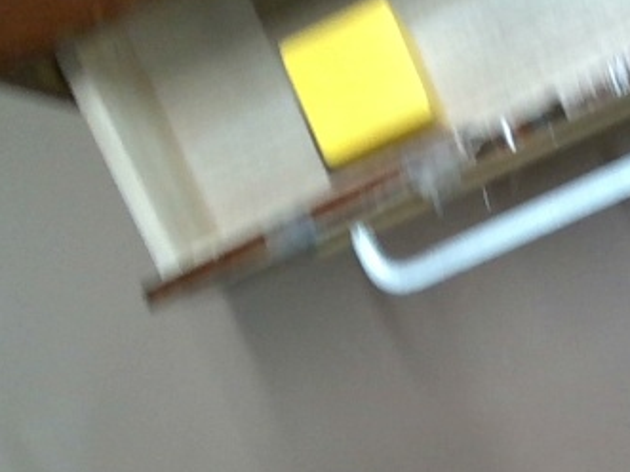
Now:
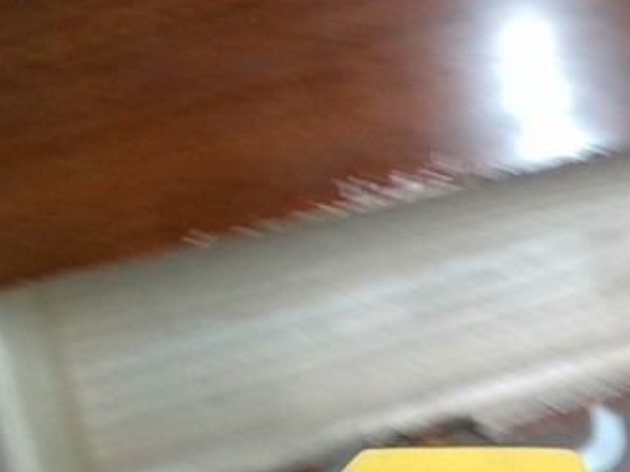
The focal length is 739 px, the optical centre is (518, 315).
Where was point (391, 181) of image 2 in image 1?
out of view
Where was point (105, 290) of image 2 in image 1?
[195, 68]
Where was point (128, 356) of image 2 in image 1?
[227, 129]
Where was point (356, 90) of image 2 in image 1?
out of view
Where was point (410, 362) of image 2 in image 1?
[492, 88]
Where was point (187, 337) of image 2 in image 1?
[276, 101]
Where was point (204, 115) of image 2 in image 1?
out of view
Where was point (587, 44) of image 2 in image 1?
out of view
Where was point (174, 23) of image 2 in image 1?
out of view
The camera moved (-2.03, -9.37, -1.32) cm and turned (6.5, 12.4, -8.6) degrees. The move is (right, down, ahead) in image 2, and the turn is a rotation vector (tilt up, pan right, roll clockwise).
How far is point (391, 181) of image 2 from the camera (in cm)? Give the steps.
In image 1: out of view, so can't triangulate
Estimated depth ~ 26.5 cm
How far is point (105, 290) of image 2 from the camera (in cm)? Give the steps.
In image 1: (195, 68)
Lens distortion: small
With the camera's turn undone = (195, 68) rotated by (-6.5, -12.4, 8.6) degrees = (39, 73)
Shift in y = 73 - 290 = -217 px
Pixels from centre = 73 - 315 = -242 px
Depth = (focal length * move down - pixels from centre * move ahead) / shift = (739 * (-9.37) - (-242) * (-1.32)) / (-217) = (-6924.43 - 319.44) / (-217) = -7243.87 / (-217) = 33.4 cm
